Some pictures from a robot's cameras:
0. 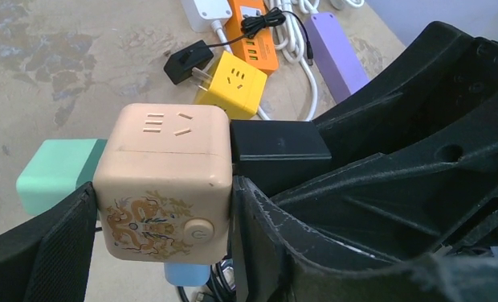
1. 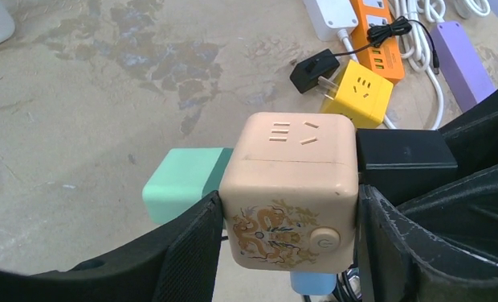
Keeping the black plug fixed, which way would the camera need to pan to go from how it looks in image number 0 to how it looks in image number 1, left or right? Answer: Left
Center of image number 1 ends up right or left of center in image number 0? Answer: Left
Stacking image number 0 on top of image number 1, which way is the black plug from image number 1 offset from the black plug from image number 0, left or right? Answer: Right
